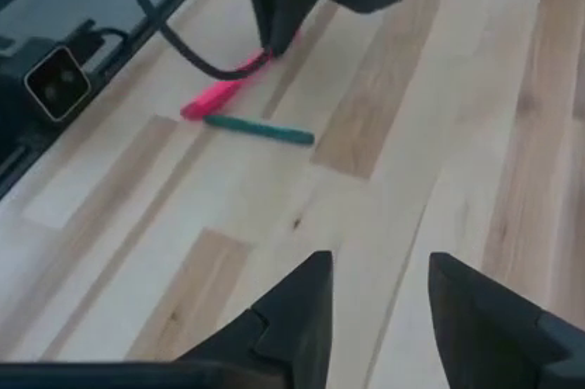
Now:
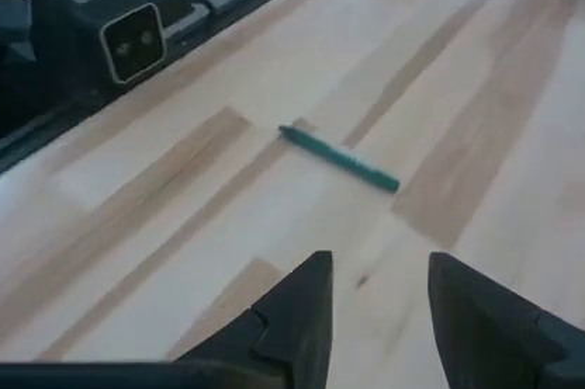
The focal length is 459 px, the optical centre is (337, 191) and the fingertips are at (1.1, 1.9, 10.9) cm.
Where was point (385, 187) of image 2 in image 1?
[302, 142]
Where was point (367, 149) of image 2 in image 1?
[282, 115]
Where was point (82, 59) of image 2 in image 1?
[20, 109]
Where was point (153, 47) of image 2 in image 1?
[77, 82]
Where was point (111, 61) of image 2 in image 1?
[42, 104]
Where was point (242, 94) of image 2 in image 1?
[165, 101]
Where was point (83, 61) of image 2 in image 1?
[21, 110]
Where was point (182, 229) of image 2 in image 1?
[139, 223]
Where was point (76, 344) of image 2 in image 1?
[66, 343]
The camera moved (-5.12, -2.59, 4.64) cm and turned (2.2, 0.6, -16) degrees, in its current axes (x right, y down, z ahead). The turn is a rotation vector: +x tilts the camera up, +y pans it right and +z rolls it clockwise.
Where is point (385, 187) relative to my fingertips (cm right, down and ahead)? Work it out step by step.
Match in image 1: (302, 142)
Lens distortion: small
With the camera's turn undone = (302, 142) rotated by (-2.2, -0.6, 16) degrees = (310, 151)
Disparity in x = 310 − 385 = -75 px
Pixels from centre = 310 − 337 = -27 px
Depth = (focal length × move right − pixels from centre × move ahead) ÷ disparity = (459 × (-5.12) − (-27) × 4.64) ÷ (-75) = (-2350.08 − (-125.28)) ÷ (-75) = -2224.8 ÷ (-75) = 29.7 cm
Right of the camera = (x − centre x) × depth ÷ focal length = (385 − 337) × 29.7 ÷ 459 = 3.1 cm
Down from the camera = (y − centre y) × depth ÷ focal length = (187 − 191) × 29.7 ÷ 459 = -0.3 cm
Offset = (right, down, depth) − fingertips = (3.1, -0.3, 29.7) − (1.1, 1.9, 10.9) = (2.0, -2.2, 18.8) cm
If I closed now, would that point be between the fingertips? no
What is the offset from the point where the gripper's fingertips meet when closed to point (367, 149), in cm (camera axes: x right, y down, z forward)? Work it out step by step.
Match in image 1: (282, 115)
Lens distortion: small
With the camera's turn undone = (282, 115) rotated by (-2.2, -0.6, 16) degrees = (298, 120)
Disparity in x = 298 − 367 = -69 px
Pixels from centre = 298 − 337 = -39 px
Depth = (focal length × move right − pixels from centre × move ahead) ÷ disparity = (459 × (-5.12) − (-39) × 4.64) ÷ (-69) = (-2350.08 − (-180.96)) ÷ (-69) = -2169.12 ÷ (-69) = 31.4 cm
Right of the camera = (x − centre x) × depth ÷ focal length = (367 − 337) × 31.4 ÷ 459 = 2.1 cm
Down from the camera = (y − centre y) × depth ÷ focal length = (149 − 191) × 31.4 ÷ 459 = -2.9 cm
Offset = (right, down, depth) − fingertips = (2.1, -2.9, 31.4) − (1.1, 1.9, 10.9) = (1.0, -4.8, 20.5) cm
If I closed now, would that point be between the fingertips? no
